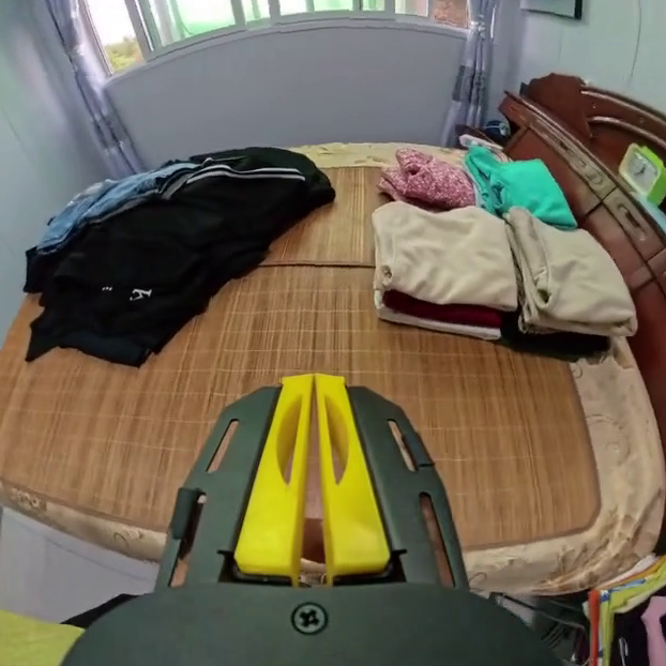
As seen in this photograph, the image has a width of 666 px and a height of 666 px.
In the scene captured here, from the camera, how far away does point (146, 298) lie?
916mm

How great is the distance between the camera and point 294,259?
1119mm

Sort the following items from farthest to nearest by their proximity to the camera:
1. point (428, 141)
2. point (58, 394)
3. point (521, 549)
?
point (428, 141) > point (58, 394) > point (521, 549)

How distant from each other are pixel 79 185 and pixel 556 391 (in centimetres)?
397.4

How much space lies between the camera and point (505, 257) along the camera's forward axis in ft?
2.84

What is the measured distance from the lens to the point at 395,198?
1.28 m

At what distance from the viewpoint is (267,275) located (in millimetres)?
1075

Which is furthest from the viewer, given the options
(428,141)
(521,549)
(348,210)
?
(428,141)

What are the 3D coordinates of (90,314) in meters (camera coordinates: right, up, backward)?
(-0.924, 0.117, -0.917)

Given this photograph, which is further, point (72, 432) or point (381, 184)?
point (381, 184)

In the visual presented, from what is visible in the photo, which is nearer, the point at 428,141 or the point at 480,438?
the point at 480,438

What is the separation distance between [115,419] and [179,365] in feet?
0.90

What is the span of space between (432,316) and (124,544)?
3.689ft

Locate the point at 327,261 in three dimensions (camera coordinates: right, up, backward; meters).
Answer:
(-0.020, 0.267, -1.108)

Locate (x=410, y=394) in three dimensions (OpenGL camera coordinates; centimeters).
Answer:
(21.9, -16.6, -80.1)

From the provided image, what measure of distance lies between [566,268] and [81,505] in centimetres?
166.1

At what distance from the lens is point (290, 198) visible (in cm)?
117.3

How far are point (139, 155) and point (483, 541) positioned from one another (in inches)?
157.06

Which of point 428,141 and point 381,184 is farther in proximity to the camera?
point 428,141

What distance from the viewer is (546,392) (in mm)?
802

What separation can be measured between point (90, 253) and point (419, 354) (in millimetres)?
1299

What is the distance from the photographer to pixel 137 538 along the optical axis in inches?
21.43

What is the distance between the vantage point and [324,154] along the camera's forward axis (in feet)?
5.61
